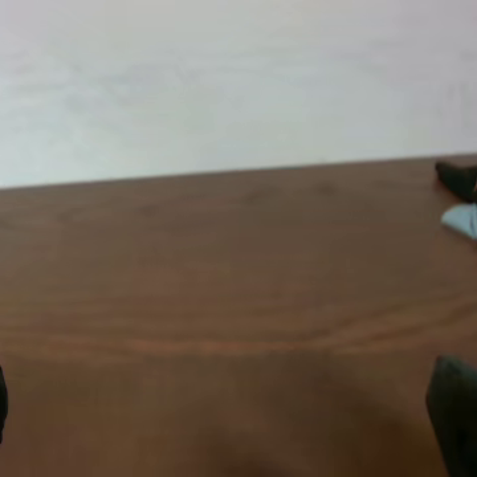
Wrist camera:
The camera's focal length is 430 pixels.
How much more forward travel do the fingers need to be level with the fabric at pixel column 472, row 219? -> 12.2 inches
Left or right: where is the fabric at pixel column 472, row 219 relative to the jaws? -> Right
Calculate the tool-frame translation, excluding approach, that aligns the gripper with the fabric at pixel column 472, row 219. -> Right: 9.7 inches, then down: 3.3 inches
